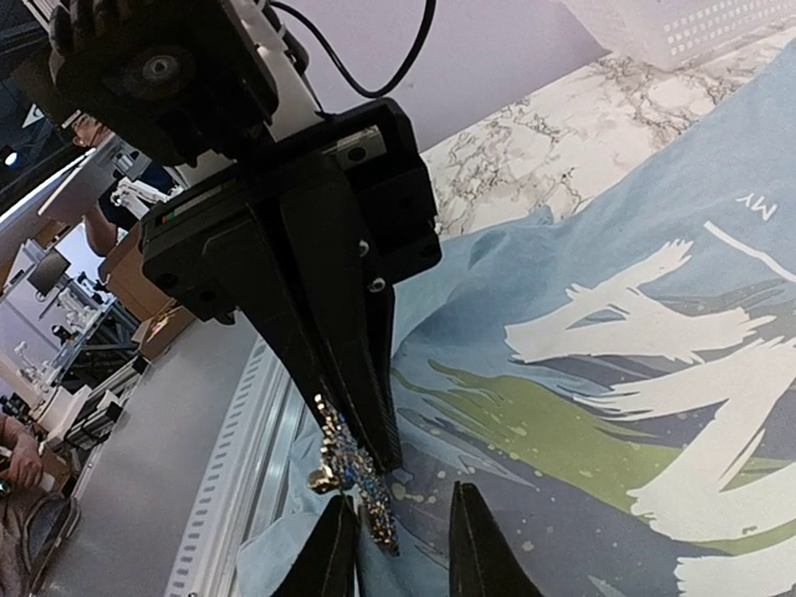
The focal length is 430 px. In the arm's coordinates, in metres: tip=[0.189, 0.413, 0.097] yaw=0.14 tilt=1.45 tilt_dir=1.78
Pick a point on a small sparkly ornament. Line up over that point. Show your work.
Small sparkly ornament: pixel (346, 465)
Spot straight below the gripper: (513, 584)
Offset right in the image: about 0.000 m
Offset up in the image: about 0.003 m
Image right, in the arm's axes = (cos(yaw), sin(yaw)) = (cos(0.14), sin(0.14)) = (0.990, 0.140)
Image up, in the arm's axes = (-sin(yaw), cos(yaw)) = (-0.140, 0.990)
Move = offset right * image right + offset up * image up = 0.000 * (0.990, 0.140) + 0.003 * (-0.140, 0.990) = (0.000, 0.003) m
Target = tip + move = (0.189, 0.413) + (0.000, 0.003) = (0.189, 0.416) m
Distance to move = sqrt(0.000^2 + 0.003^2) = 0.003 m
Lined up before moving (within 0.02 m)? 0.003 < 0.02, so yes
